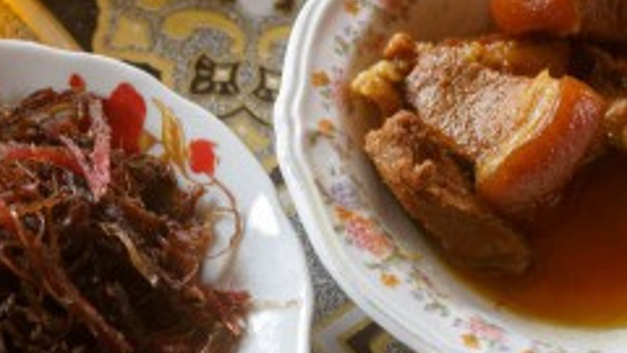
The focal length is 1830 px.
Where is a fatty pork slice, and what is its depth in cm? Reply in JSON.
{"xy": [586, 6], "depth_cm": 61.3}
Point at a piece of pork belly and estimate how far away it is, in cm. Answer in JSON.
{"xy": [505, 124], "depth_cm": 58.8}
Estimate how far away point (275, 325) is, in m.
0.541
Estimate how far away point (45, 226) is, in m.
0.538
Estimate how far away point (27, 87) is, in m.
0.583
